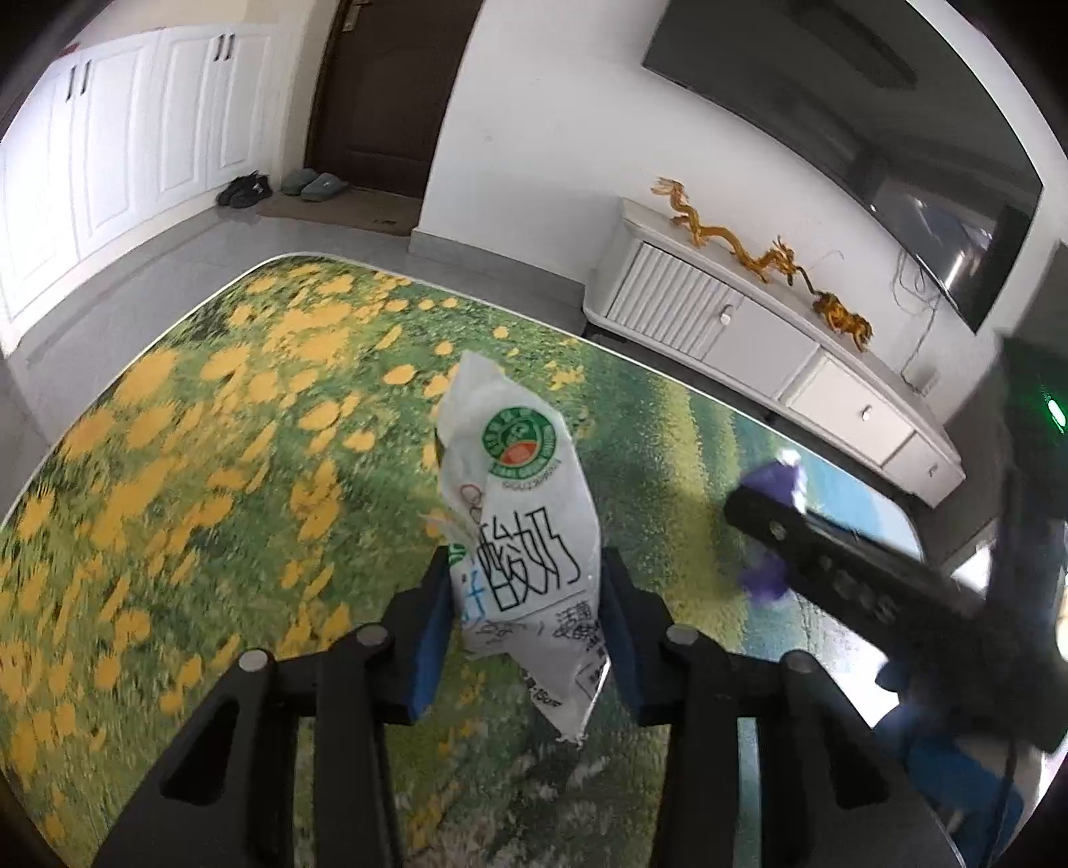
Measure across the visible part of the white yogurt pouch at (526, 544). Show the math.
True size ~ 3.6 cm
Edges: (451, 550), (599, 540)
Size in pixels = sqrt((599 - 451)**2 + (550 - 540)**2) = 148 px
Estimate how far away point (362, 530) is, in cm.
12.9
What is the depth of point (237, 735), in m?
0.04
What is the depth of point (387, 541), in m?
0.13
